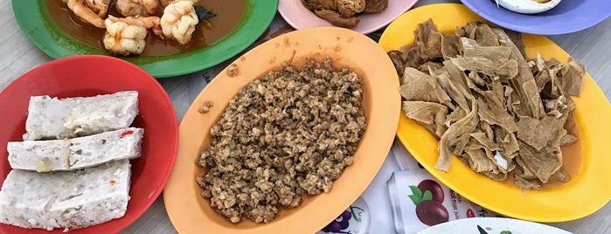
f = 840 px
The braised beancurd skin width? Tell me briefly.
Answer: Side to side, the width of the braised beancurd skin is about 0.119 metres.
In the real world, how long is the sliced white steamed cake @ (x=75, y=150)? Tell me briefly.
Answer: Tip to tip, the sliced white steamed cake @ (x=75, y=150) measures about 0.100 metres.
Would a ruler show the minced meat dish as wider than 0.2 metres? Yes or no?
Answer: No.
